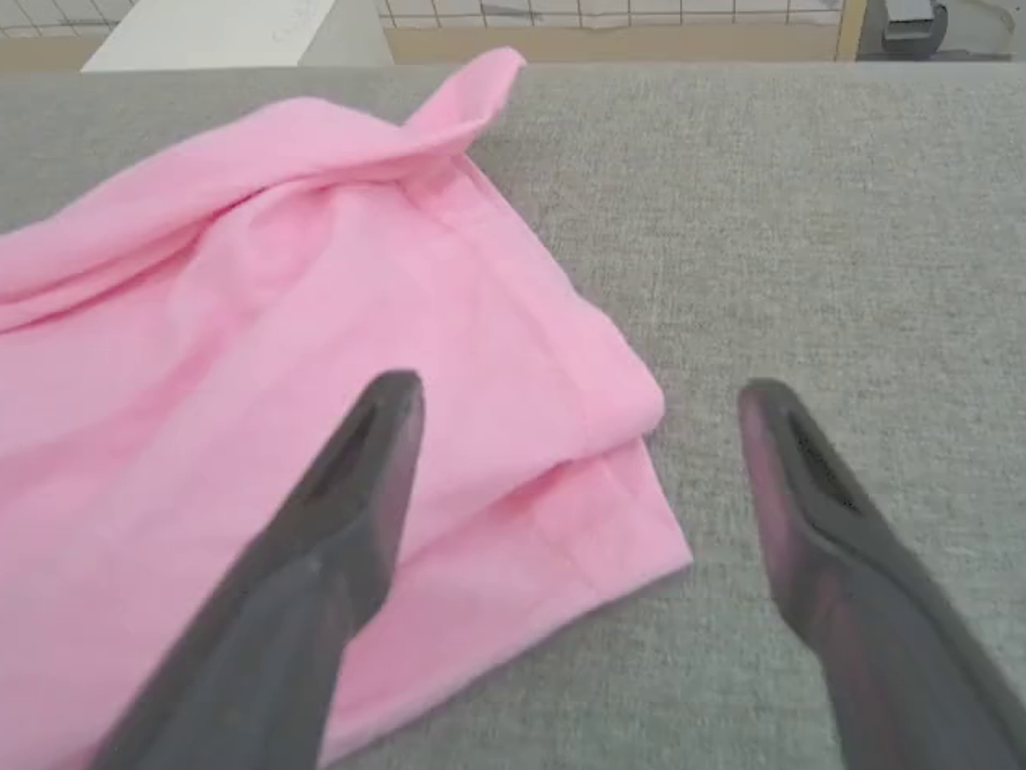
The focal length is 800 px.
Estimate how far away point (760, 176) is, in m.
0.224
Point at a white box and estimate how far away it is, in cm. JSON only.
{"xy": [241, 15], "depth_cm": 74.8}
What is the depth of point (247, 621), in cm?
7.0
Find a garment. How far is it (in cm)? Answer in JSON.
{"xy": [47, 390], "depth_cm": 18.3}
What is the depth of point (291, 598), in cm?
7.4
